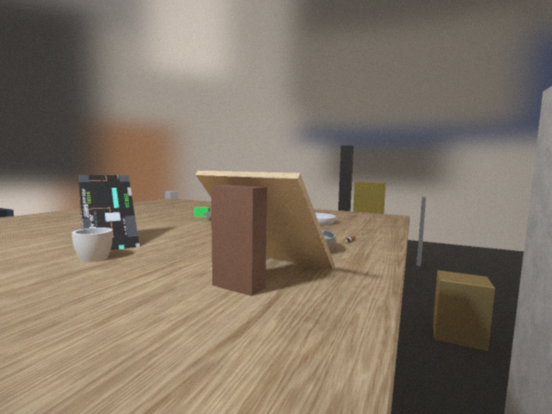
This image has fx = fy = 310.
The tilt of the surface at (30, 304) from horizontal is 0 deg.
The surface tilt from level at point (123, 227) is 52 deg.
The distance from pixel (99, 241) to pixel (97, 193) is 0.171 metres.
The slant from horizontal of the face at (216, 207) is 90 deg.
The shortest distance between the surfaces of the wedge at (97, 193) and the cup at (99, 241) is 0.024 metres.
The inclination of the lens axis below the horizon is 7 deg.
